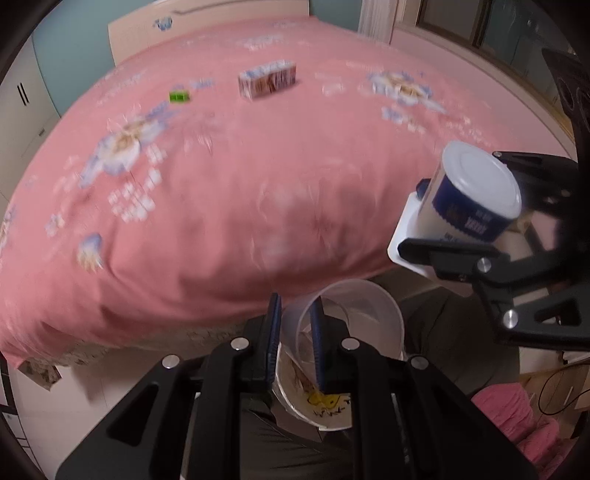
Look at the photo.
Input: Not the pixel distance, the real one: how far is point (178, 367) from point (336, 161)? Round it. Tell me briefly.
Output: About 25 cm.
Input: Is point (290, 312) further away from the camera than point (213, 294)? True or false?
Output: False
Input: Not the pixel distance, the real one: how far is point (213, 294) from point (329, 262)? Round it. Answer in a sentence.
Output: That's roughly 14 cm.
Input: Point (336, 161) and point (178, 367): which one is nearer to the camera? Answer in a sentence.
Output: Point (178, 367) is closer.
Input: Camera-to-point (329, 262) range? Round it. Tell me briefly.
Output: Close to 28 cm.
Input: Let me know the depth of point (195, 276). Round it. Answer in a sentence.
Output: I'd estimate 22 cm.
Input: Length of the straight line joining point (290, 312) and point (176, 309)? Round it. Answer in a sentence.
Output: I'd say 17 cm.
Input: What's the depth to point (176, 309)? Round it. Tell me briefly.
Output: Maybe 22 cm.
